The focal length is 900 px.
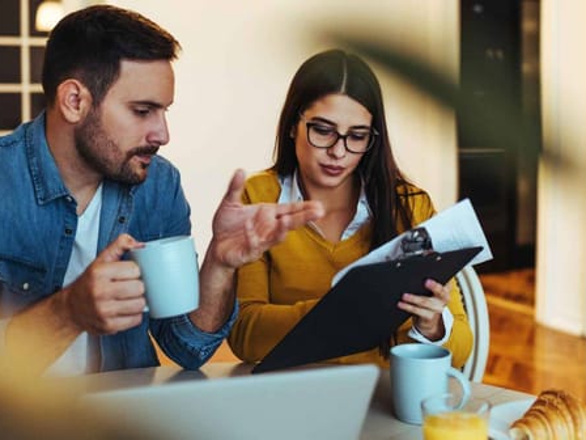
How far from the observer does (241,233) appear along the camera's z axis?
3.70 ft

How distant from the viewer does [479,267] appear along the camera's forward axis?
479 centimetres

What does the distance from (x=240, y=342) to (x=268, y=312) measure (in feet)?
0.22

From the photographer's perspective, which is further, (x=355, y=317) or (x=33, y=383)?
(x=355, y=317)

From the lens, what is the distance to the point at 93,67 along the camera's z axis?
120cm

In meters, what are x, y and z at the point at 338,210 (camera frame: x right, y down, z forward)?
(0.08, -0.02, 1.51)

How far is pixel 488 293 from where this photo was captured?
14.8 feet

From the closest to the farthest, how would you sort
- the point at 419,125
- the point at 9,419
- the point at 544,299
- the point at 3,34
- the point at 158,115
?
1. the point at 419,125
2. the point at 9,419
3. the point at 158,115
4. the point at 3,34
5. the point at 544,299

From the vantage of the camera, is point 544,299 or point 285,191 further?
point 544,299

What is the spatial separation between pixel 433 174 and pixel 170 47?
0.87 meters

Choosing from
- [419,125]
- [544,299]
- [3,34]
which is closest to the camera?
[419,125]

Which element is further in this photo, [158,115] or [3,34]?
[3,34]

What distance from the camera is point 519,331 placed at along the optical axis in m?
3.71

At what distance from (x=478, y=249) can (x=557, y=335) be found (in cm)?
273

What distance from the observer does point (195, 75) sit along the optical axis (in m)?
0.42

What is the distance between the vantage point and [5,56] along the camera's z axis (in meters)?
2.56

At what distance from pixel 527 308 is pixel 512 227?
0.98m

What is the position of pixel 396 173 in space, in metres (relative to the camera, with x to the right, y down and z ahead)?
(0.16, -0.07, 1.40)

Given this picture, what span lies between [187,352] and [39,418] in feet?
2.88

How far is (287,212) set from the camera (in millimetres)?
1033

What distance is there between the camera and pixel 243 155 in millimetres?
526

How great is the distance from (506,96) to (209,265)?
0.97m

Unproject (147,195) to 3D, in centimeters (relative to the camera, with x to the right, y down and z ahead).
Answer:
(-22, -4, 138)
